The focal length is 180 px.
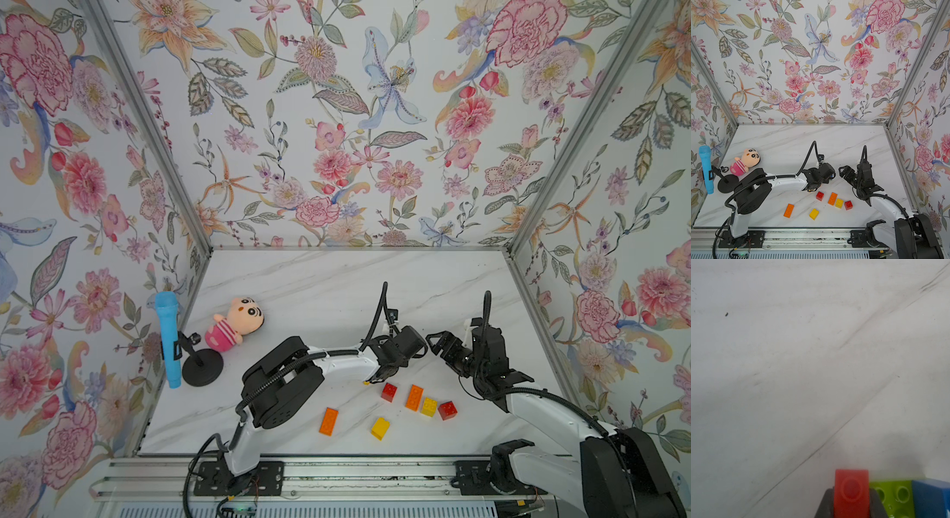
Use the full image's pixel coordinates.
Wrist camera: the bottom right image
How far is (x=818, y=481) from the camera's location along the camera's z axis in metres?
0.13

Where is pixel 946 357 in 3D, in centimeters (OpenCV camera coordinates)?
(11.2, -2.6, 14.7)

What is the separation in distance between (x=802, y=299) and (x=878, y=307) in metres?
0.07

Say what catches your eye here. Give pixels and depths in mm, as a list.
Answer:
- red lego brick (851,515): 77 mm
- green brick (898,509): 110 mm

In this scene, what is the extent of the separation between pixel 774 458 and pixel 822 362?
7.7 cm

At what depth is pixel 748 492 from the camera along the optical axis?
0.421 feet

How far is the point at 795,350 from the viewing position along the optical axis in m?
0.16

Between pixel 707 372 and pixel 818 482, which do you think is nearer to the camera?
pixel 818 482

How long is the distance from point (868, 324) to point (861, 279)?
0.158ft

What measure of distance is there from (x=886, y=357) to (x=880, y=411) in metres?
0.04

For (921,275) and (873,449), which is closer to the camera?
(873,449)

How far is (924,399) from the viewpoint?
13.7 centimetres

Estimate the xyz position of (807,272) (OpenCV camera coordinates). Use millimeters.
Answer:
(-10, -104, 185)

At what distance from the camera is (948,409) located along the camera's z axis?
13.3cm

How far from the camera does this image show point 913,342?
15.4cm

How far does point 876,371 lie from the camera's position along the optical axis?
148 millimetres

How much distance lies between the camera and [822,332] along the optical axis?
163 mm

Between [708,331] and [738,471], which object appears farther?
[708,331]
